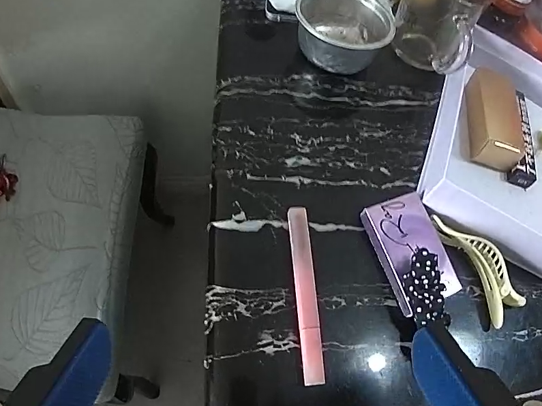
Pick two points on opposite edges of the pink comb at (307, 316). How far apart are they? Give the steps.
True size ≈ 13.3 cm
Edges: (297, 207), (314, 384)
Size in pixels = √((314 - 297)² + (384 - 207)²) = 178 px
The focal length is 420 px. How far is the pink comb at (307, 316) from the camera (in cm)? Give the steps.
Depth = focal length · true size / size in pixels = 420 · 13.3 / 178 = 31.4 cm
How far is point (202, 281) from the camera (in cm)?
106.5
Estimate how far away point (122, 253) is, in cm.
61.7
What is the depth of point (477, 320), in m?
0.30
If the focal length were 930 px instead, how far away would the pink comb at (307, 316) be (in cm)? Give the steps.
Depth = focal length · true size / size in pixels = 930 · 13.3 / 178 = 69.5 cm
